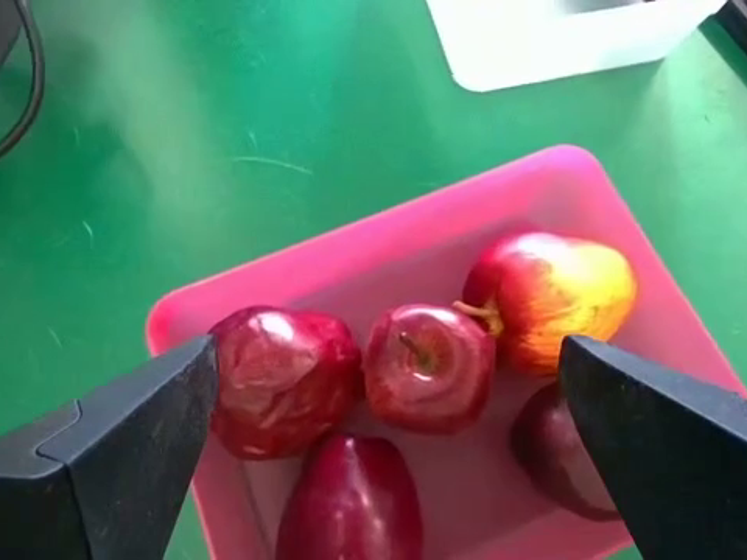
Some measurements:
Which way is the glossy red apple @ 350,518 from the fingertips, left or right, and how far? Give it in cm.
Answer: 1.3 cm to the left
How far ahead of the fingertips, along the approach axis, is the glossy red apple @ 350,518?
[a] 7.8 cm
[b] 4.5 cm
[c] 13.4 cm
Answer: a
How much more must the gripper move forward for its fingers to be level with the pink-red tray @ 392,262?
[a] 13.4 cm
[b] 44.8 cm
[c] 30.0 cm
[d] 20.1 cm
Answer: d
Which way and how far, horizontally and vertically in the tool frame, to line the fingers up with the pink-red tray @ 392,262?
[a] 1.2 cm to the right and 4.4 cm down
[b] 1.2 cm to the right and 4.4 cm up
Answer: a
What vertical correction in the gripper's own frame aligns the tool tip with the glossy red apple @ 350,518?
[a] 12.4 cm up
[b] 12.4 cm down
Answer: b
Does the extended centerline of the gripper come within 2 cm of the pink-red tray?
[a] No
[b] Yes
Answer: a
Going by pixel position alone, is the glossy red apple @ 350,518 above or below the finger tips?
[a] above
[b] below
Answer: b
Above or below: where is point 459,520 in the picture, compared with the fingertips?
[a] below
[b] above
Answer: a
